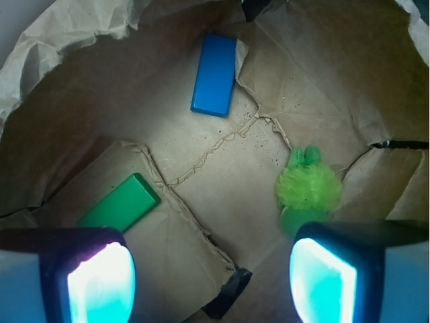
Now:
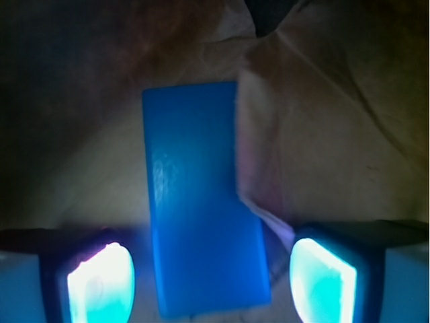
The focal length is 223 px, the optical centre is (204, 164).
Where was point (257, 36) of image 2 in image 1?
[246, 21]
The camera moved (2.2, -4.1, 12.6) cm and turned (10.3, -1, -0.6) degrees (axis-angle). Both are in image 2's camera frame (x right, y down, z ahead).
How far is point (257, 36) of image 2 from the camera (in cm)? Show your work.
Same point in image 1: (246, 21)
Lens distortion: too large to triangulate
Depth ~ 7.5 cm
